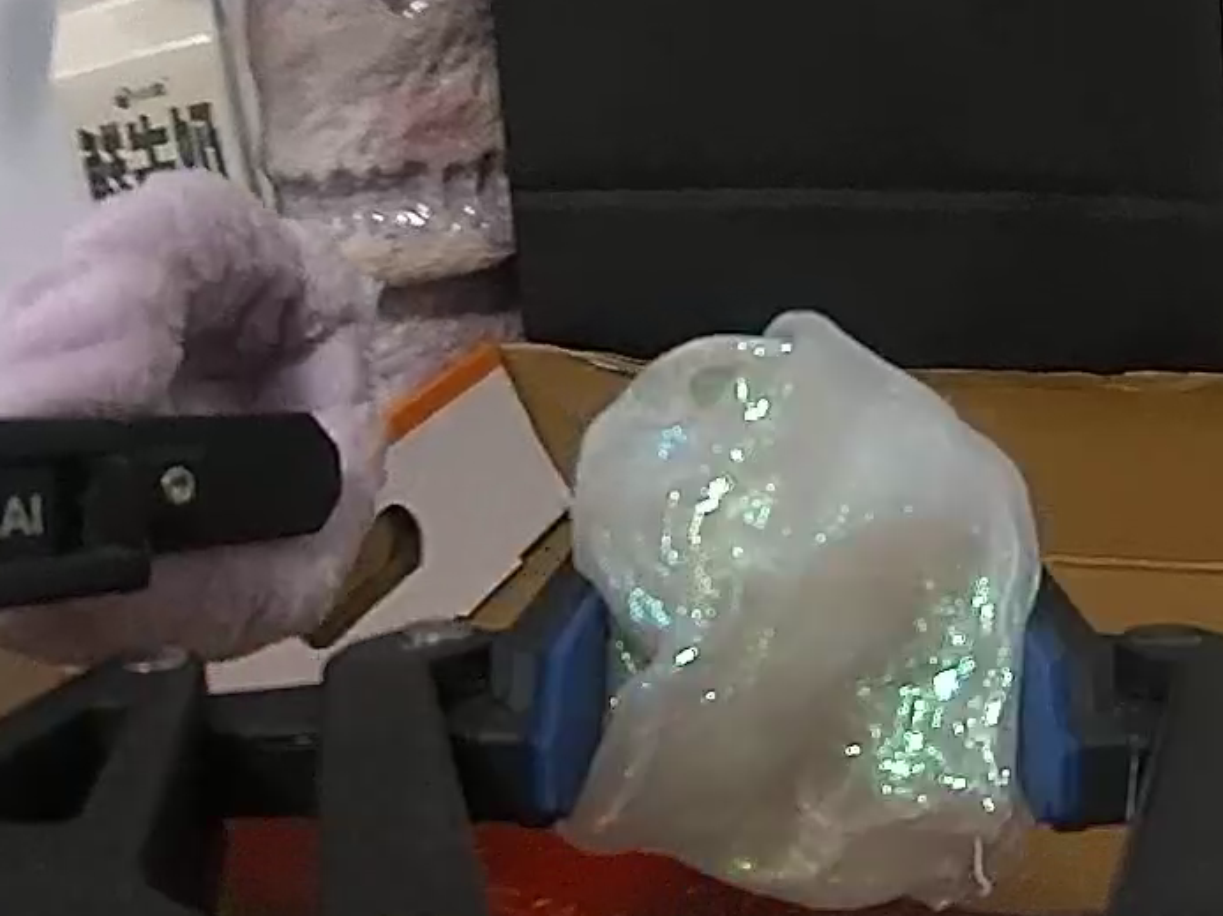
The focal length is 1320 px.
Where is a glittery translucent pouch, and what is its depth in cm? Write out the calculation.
Pixel: (803, 551)
Edge pixels: (607, 605), (1027, 614)
Size in pixels = sqrt((1027 - 607)**2 + (614 - 605)**2) = 420 px
Actual size ~ 3.9 cm
Depth = focal length * actual size / size in pixels = 1320 * 3.9 / 420 = 12.3 cm
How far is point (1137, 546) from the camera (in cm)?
41.2
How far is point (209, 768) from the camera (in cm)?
8.2
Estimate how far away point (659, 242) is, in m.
0.453
